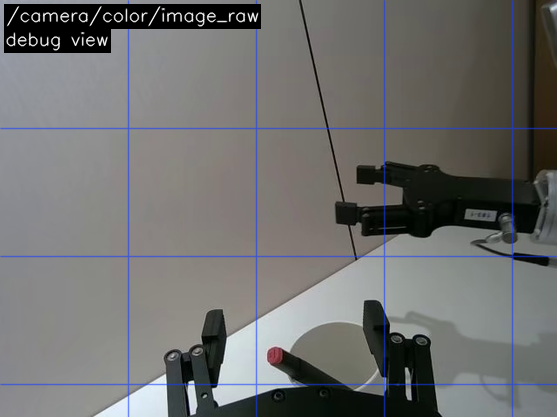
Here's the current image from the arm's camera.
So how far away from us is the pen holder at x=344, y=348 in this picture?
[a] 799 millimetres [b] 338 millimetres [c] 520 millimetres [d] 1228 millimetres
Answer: b
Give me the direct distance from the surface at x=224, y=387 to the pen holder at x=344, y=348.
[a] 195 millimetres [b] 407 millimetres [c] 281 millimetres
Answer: a
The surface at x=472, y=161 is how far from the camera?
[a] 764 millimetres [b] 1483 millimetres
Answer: a
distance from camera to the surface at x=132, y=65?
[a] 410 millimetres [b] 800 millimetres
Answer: a
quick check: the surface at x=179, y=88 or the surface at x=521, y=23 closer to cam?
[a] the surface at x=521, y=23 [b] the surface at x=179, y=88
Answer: b
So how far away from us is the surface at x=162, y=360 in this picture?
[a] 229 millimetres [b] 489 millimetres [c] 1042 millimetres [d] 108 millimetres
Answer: b
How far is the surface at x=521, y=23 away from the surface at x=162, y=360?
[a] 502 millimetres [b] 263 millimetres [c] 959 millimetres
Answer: c
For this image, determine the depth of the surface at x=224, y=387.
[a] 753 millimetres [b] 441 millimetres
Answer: b
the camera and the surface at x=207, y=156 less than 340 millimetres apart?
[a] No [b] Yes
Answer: a
